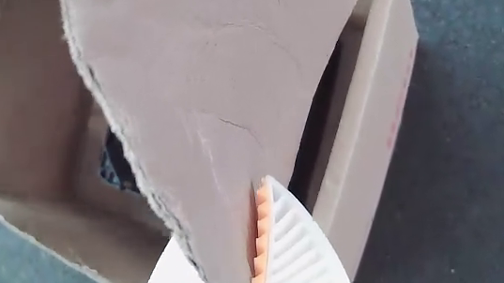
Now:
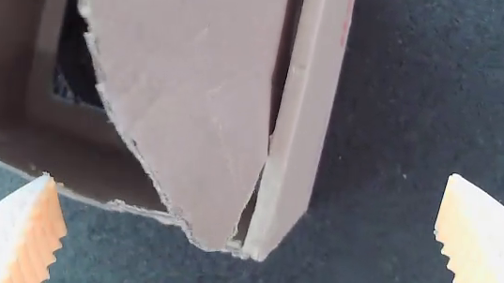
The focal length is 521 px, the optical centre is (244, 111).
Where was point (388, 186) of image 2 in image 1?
[435, 282]
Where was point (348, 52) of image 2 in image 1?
[397, 153]
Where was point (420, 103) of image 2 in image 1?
[467, 200]
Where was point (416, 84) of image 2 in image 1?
[463, 182]
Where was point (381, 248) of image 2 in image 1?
out of view
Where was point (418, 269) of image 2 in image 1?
out of view
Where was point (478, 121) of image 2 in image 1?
out of view
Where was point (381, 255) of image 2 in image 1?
out of view
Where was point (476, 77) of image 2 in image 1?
out of view
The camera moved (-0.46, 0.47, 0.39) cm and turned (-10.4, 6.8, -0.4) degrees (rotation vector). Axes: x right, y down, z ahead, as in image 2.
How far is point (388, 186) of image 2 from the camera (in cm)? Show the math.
Match in image 1: (435, 282)
Lens distortion: too large to triangulate
Depth by eye ≈ 21.8 cm
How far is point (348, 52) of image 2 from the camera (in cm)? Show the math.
Match in image 1: (397, 153)
Lens distortion: too large to triangulate
Depth by eye ≈ 22.2 cm
